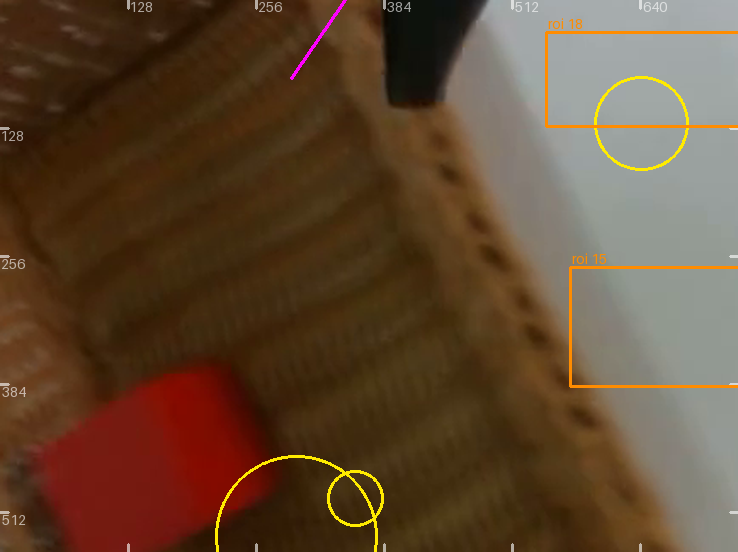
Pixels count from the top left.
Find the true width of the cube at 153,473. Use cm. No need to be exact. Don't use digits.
five centimetres
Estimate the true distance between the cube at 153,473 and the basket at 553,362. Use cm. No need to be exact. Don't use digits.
thirteen centimetres
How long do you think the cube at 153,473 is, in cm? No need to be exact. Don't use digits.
seven centimetres
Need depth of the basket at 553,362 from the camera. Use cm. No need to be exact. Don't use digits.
thirty centimetres
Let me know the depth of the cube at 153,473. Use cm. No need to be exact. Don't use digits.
thirty-two centimetres
